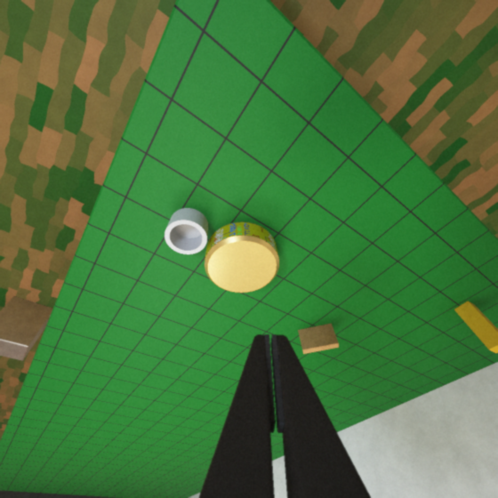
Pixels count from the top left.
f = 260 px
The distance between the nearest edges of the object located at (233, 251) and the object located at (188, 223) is 0.6 cm.
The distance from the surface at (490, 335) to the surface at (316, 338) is 23.8 cm.
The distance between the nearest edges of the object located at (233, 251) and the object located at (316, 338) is 15.0 cm.
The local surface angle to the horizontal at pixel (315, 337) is 90°.
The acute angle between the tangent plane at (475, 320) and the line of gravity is 0°.
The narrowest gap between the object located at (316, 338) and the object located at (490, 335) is 19.5 cm.
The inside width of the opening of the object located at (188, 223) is 3.4 cm.
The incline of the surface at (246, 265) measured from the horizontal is 0°.
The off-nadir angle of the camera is 37°.
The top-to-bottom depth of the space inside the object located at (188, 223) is 2.3 cm.
